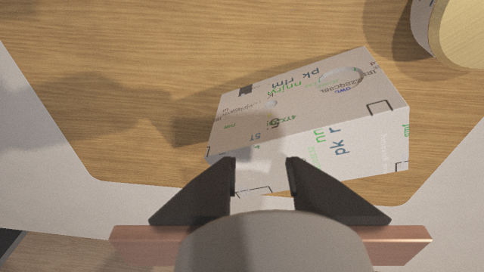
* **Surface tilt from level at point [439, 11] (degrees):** 45
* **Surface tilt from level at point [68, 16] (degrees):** 0
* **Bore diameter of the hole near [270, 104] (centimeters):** 1
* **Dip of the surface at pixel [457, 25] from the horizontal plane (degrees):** 0
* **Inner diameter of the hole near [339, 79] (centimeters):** 3
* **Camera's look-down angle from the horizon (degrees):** 47
